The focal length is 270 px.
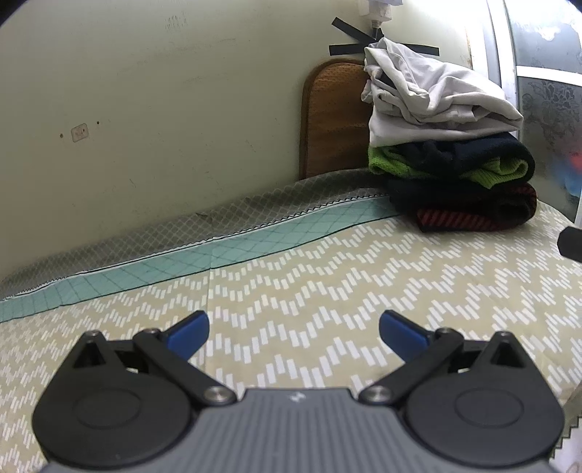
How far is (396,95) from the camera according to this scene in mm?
286

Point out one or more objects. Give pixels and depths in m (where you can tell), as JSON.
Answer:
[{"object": "grey-white garment", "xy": [433, 98]}, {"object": "patterned sheet", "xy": [327, 291], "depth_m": 0.239}, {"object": "brown cushion", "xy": [331, 116], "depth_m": 0.388}]

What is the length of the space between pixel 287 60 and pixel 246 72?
6.7 centimetres

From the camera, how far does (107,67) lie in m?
0.28

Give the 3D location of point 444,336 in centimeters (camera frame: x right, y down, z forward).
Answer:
(5.3, 3.2, 8.3)

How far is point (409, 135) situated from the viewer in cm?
28.7

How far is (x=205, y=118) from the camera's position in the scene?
1.211 ft

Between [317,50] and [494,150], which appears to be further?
[317,50]

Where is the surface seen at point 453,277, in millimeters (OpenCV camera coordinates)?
(151, 28, 230)

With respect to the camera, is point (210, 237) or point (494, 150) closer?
point (494, 150)

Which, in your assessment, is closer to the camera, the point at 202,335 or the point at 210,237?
the point at 202,335

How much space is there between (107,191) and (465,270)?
20.50 inches

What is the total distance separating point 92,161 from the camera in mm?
343

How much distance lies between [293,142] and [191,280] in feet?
0.89

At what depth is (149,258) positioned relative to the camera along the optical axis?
0.36 meters

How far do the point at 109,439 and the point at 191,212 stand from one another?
43.0 centimetres

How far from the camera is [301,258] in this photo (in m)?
0.29

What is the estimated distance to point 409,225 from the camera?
0.32 metres
